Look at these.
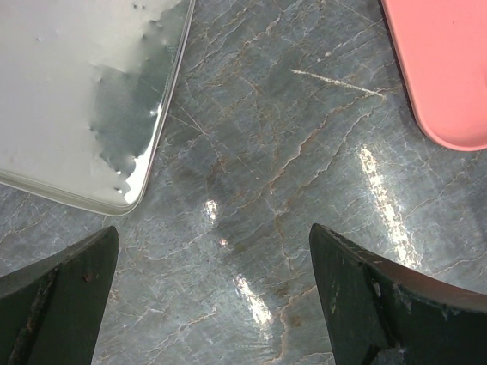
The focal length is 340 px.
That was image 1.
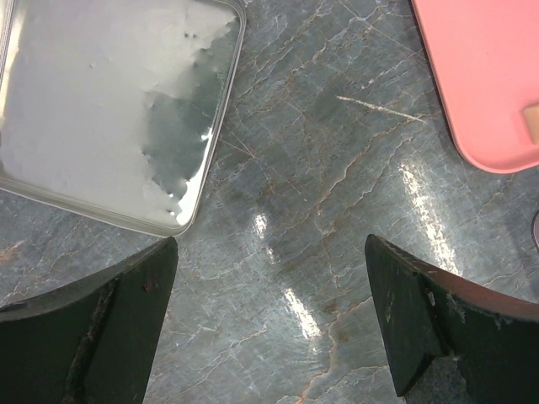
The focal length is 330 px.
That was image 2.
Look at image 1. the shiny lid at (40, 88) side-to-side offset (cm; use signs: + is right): -13
